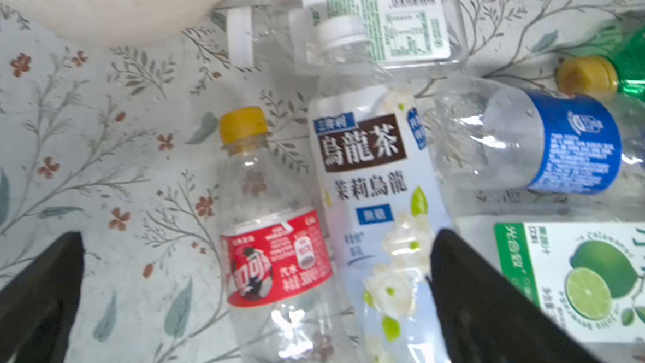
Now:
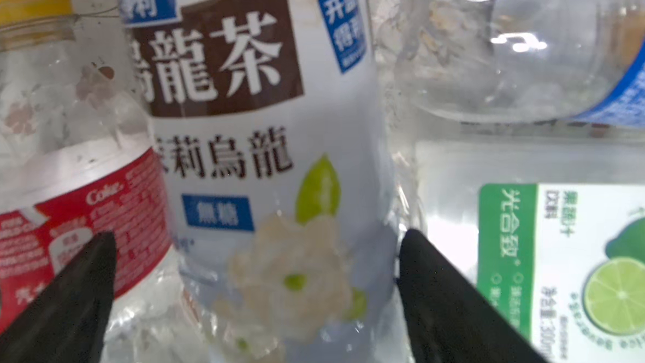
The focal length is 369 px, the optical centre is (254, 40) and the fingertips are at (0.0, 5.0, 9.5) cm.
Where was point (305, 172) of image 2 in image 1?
[412, 192]
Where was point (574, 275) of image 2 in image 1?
[557, 279]
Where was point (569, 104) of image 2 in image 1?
[525, 176]
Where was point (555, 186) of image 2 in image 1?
[532, 224]
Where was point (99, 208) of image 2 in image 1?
[310, 227]
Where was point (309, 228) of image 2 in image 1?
[417, 219]
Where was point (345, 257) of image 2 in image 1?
[431, 237]
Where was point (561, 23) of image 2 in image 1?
[509, 134]
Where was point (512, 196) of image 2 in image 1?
[511, 230]
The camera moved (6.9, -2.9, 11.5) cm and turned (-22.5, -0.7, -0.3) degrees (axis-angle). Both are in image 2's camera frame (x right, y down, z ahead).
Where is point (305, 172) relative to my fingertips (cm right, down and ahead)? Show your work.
In image 1: (412, 192)
Lens distortion: small, but non-square pixels can throw off triangulation
Depth by eye ≈ 7.4 cm
Right of the camera ≈ 1.0 cm
Down from the camera ≈ 2.5 cm
From the fingertips = (right, down, depth) - fingertips = (1.0, 2.5, 7.4) - (0.0, 5.0, 9.5) = (1.0, -2.5, -2.1) cm
Between the fingers? no
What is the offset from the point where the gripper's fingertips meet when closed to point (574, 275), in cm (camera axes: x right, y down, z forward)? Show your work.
In image 1: (557, 279)
Lens distortion: small
With the camera's turn undone = (557, 279) rotated by (22.5, 0.7, 0.3) degrees = (518, 110)
Parallax in y = 110 - 275 = -165 px
Pixels from centre = 110 - 40 = 70 px
Depth = (focal length * move down - pixels from centre * move ahead) / parallax = (369 * (-2.9) - 70 * 11.5) / (-165) = (-1070.1 - 805) / (-165) = -1875.1 / (-165) = 11.4 cm
Right of the camera ≈ 9.9 cm
Down from the camera ≈ 6.8 cm
From the fingertips = (right, down, depth) - fingertips = (9.9, 6.8, 11.4) - (0.0, 5.0, 9.5) = (9.9, 1.8, 1.9) cm
Between the fingers? no
